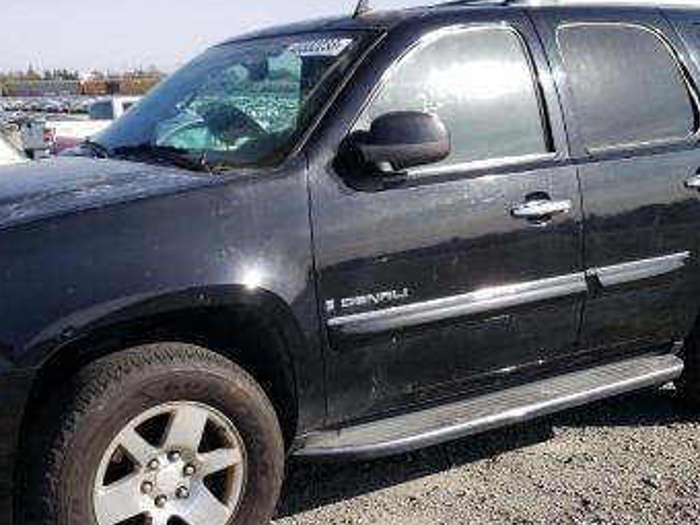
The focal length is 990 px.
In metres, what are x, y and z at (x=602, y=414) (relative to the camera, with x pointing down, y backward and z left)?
(0.76, -4.93, -1.25)

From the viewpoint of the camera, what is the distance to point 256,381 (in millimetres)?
3344

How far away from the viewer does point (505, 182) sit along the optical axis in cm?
381

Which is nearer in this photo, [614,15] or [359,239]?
[359,239]

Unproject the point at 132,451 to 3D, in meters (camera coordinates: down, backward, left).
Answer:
(0.58, -3.00, 0.67)

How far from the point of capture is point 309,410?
343cm

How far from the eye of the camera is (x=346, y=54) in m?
3.77

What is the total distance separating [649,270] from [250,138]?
71.3 inches

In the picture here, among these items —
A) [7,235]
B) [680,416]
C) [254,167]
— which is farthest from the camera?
[680,416]

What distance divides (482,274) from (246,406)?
43.2 inches

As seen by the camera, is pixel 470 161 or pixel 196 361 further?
pixel 470 161

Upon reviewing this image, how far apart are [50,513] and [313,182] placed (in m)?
1.38

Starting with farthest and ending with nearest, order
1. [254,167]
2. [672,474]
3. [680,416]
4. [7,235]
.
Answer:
1. [680,416]
2. [672,474]
3. [254,167]
4. [7,235]

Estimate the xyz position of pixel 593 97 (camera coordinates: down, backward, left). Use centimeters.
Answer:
(-68, -420, -101)

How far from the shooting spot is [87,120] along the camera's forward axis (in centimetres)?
1623

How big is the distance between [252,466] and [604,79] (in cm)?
226

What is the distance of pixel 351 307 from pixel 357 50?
1004mm

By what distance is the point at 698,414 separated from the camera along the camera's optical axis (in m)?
4.86

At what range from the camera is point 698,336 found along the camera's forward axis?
181 inches

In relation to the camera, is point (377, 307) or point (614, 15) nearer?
point (377, 307)

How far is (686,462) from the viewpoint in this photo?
4.28 meters

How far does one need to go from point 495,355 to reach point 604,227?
0.72 meters

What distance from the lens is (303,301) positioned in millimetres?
3314
